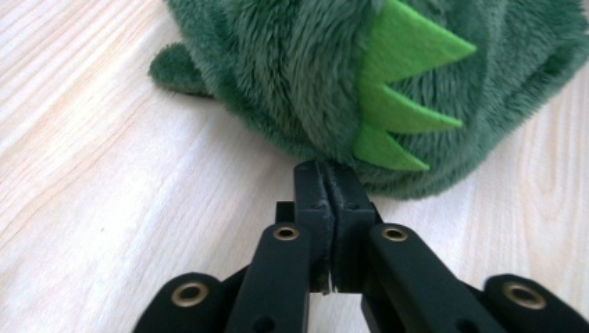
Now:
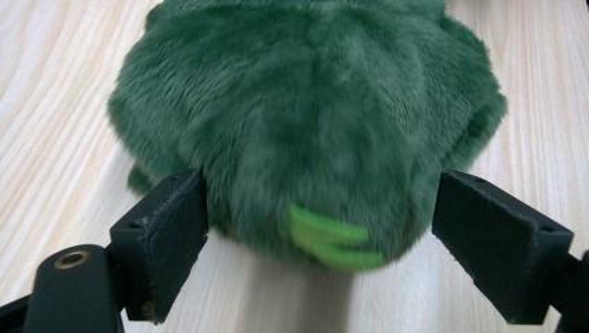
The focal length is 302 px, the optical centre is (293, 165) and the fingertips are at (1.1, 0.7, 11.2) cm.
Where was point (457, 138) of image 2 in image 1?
[530, 74]
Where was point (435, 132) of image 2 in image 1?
[504, 66]
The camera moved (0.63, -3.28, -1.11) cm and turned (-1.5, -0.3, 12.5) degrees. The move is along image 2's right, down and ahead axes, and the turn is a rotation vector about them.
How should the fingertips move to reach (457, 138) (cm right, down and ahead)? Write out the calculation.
In image 1: (530, 74)
Lens distortion: small
With the camera's turn undone = (530, 74) rotated by (1.5, 0.3, -12.5) degrees = (508, 15)
Disparity in y = 15 - 138 = -123 px
Pixels from centre = 15 - 165 = -150 px
Depth = (focal length · move down - pixels from centre · move ahead) / disparity = (302 · (-3.28) - (-150) · (-1.11)) / (-123) = (-990.56 - 166.5) / (-123) = -1157.06 / (-123) = 9.4 cm
Right of the camera = (x - centre x) · depth / focal length = (457 - 293) · 9.4 / 302 = 5.1 cm
Down from the camera = (y - centre y) · depth / focal length = (138 - 165) · 9.4 / 302 = -0.8 cm
Offset = (right, down, depth) - fingertips = (5.1, -0.8, 9.4) - (1.1, 0.7, 11.2) = (4.0, -1.5, -1.8) cm
Between the fingers? no
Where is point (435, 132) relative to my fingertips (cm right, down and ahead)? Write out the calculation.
In image 1: (504, 66)
Lens distortion: small
With the camera's turn undone = (504, 66) rotated by (1.5, 0.3, -12.5) degrees = (481, 13)
Disparity in y = 13 - 132 = -119 px
Pixels from centre = 13 - 165 = -152 px
Depth = (focal length · move down - pixels from centre · move ahead) / disparity = (302 · (-3.28) - (-152) · (-1.11)) / (-119) = (-990.56 - 168.72) / (-119) = -1159.28 / (-119) = 9.7 cm
Right of the camera = (x - centre x) · depth / focal length = (435 - 293) · 9.7 / 302 = 4.6 cm
Down from the camera = (y - centre y) · depth / focal length = (132 - 165) · 9.7 / 302 = -1.1 cm
Offset = (right, down, depth) - fingertips = (4.6, -1.1, 9.7) - (1.1, 0.7, 11.2) = (3.5, -1.8, -1.5) cm
Between the fingers? no
